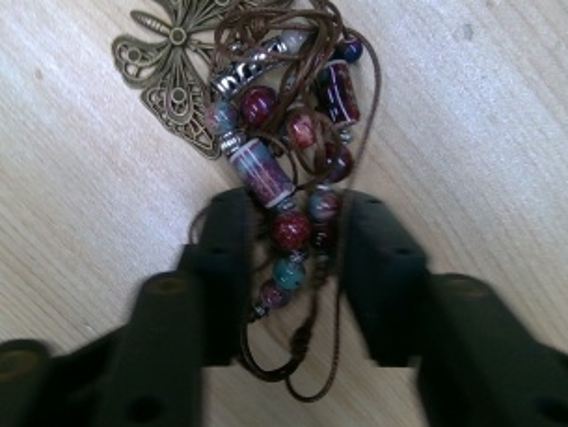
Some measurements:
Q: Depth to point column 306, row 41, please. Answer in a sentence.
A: In this image, the depth of point column 306, row 41 is roughly 98 millimeters.
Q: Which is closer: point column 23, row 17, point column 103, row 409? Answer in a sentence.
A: From the camera's viewpoint, the closer of point column 23, row 17 and point column 103, row 409 is point column 103, row 409.
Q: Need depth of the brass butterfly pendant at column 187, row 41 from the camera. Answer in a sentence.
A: The brass butterfly pendant at column 187, row 41 lies at roughly 100 millimeters from the camera.
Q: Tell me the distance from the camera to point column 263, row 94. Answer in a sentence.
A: The distance between the lens and point column 263, row 94 is 99 millimeters.
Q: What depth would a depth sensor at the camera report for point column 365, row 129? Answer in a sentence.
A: The picture puts point column 365, row 129 at a depth of 106 millimeters.
